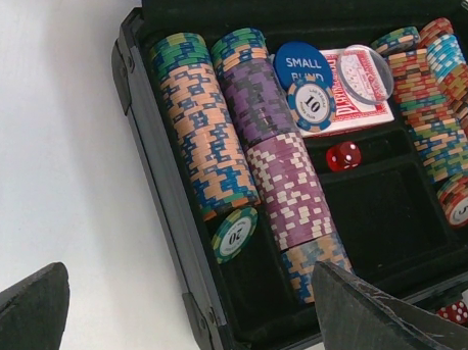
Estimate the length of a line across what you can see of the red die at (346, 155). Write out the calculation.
Actual size ≈ 2.4 cm
Opposite edges: (327, 162), (360, 151)
Apparent size = √((360 − 327)² + (162 − 151)²) = 35 px
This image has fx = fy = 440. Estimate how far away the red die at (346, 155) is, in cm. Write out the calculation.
Depth = focal length × actual size / apparent size = 440 × 2.4 / 35 = 30.2 cm
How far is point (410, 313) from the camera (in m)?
0.097
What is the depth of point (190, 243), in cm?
23.7
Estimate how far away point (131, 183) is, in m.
0.279
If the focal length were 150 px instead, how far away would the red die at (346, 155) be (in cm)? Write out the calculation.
Depth = focal length × actual size / apparent size = 150 × 2.4 / 35 = 10.3 cm
